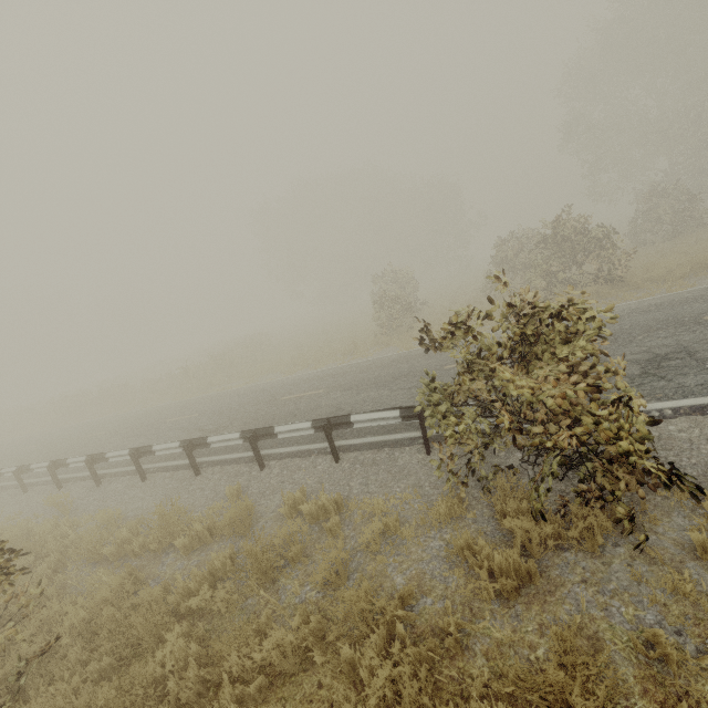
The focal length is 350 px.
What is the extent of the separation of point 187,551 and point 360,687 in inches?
149

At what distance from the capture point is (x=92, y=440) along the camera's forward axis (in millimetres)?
15680

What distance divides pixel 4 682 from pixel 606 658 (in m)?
6.76

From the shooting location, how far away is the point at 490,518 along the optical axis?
460cm

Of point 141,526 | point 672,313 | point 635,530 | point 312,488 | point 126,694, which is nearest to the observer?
point 126,694

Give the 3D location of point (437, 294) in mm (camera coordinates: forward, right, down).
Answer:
(30922, 7296, -5170)

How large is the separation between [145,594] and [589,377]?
6.00 m

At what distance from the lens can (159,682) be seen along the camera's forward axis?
381 centimetres

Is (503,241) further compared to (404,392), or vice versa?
(503,241)

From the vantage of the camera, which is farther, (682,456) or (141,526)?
(141,526)

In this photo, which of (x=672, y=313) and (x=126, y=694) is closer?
(x=126, y=694)

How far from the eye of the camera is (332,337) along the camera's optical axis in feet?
78.6

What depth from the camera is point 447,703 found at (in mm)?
3004

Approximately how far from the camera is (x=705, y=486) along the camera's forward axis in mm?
4070

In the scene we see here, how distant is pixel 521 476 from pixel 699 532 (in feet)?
6.31

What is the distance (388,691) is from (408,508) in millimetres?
2482

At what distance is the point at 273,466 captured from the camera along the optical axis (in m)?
8.05

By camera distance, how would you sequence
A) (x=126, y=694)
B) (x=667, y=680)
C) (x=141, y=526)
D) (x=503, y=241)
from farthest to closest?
(x=503, y=241)
(x=141, y=526)
(x=126, y=694)
(x=667, y=680)

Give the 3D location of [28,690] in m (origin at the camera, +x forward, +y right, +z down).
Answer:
(4.29, -3.94, 4.08)

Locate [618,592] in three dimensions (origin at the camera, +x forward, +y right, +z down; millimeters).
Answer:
(3279, 2454, 2208)

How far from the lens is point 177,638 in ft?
13.8

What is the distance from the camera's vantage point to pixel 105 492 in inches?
385
